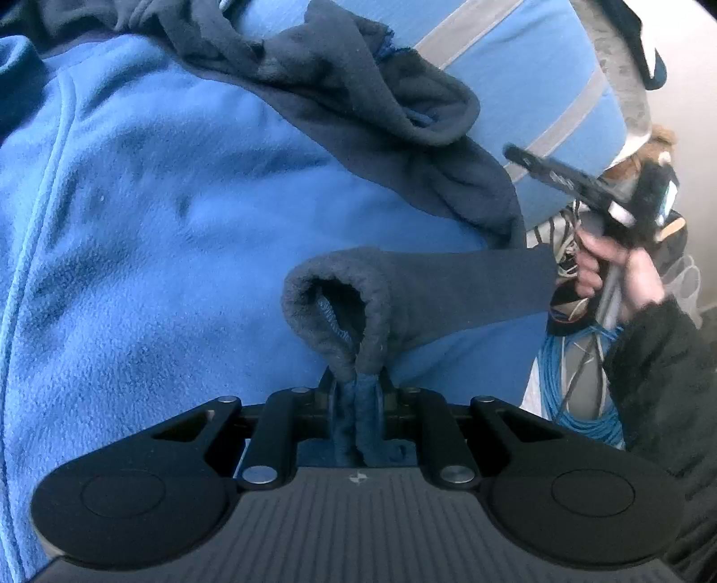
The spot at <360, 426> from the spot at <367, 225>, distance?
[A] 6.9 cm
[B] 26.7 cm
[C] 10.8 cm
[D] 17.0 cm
D
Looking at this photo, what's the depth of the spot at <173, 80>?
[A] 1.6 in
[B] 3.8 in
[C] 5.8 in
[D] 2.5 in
C
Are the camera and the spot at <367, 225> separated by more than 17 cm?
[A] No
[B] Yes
B
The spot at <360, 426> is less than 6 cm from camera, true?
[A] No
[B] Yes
A
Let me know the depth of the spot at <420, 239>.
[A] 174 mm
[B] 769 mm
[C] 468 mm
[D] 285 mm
D
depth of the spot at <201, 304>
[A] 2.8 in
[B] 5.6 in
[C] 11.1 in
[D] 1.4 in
B
